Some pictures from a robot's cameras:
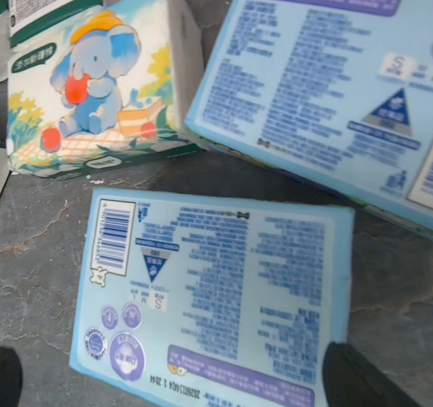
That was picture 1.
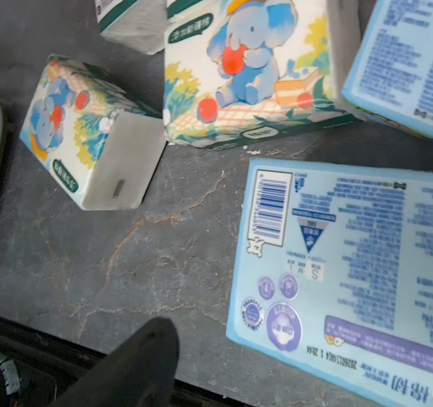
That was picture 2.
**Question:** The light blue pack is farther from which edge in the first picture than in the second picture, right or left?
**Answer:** Right.

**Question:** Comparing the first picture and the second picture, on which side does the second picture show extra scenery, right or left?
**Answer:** Left.

